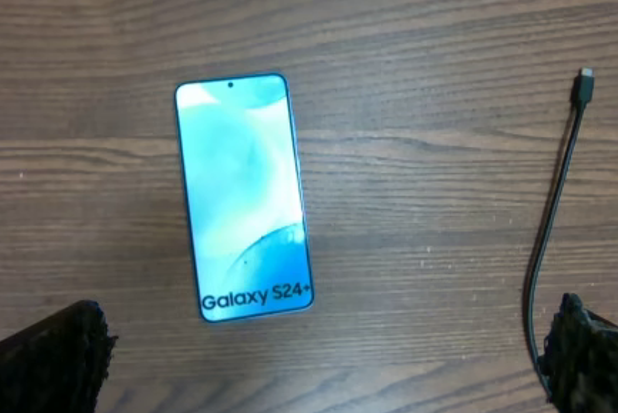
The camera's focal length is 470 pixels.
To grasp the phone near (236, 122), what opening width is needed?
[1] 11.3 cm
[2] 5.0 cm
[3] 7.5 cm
3
